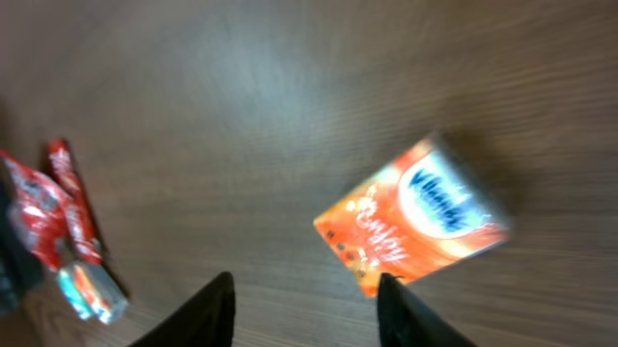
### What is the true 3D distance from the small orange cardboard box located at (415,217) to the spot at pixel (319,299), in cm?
They're about 11.5 centimeters apart.

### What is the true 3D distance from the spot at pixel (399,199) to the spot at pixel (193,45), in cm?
They're about 16.7 centimeters apart.

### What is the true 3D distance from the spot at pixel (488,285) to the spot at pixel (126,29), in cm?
They're about 29.7 centimeters apart.

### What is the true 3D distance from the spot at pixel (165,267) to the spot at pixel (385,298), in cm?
They're about 29.6 centimeters apart.

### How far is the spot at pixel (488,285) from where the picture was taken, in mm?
Estimated at 155 millimeters.

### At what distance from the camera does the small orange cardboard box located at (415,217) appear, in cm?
About 13.5 centimeters.

